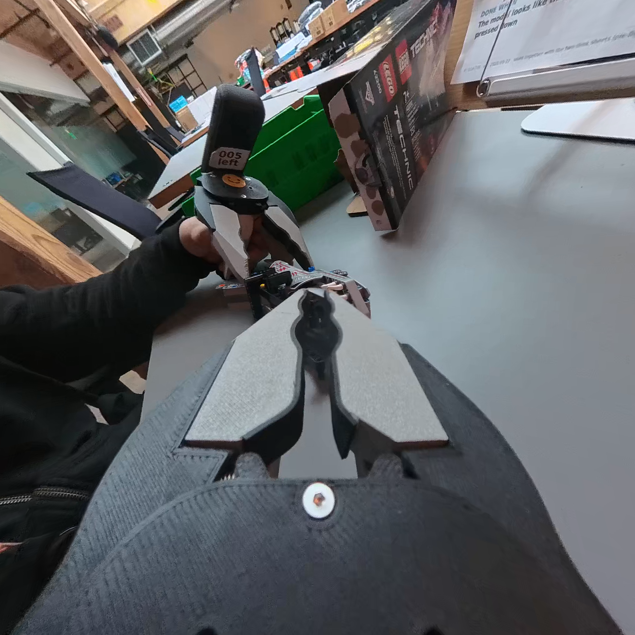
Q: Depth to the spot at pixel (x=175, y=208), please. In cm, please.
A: about 115.9 cm
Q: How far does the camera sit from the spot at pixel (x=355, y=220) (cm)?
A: about 35.1 cm
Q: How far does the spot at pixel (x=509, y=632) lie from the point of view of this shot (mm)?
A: about 36 mm
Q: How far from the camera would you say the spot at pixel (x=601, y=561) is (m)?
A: about 0.104 m
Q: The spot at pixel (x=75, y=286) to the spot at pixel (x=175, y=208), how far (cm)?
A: about 93.1 cm
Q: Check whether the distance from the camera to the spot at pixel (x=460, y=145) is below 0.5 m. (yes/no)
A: yes
